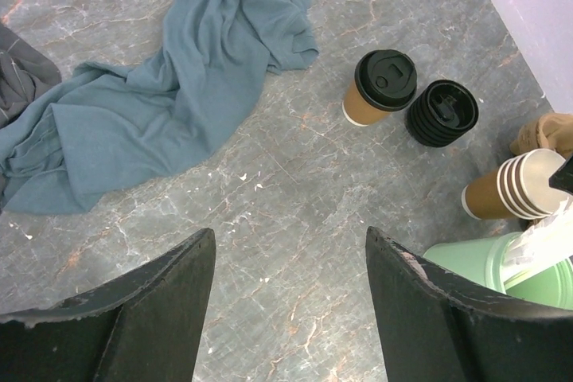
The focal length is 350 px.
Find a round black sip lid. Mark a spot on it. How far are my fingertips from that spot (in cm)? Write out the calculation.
Where the fingertips would meet: pixel (289, 235), depth ≈ 14.9 cm
Round black sip lid: pixel (385, 69), depth ≈ 45.1 cm
Forward = object depth − fingertip depth = 45.1 − 14.9 = 30.2 cm
Right of the fingertips ≈ 12.3 cm
Down from the fingertips ≈ -18.0 cm
Distance = √(forward² + right² + down²) = √(30.2² + 12.3² + (-18.0)²) = 37.2 cm
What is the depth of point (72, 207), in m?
0.42
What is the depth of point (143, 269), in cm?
9.9
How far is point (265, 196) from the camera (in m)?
0.48
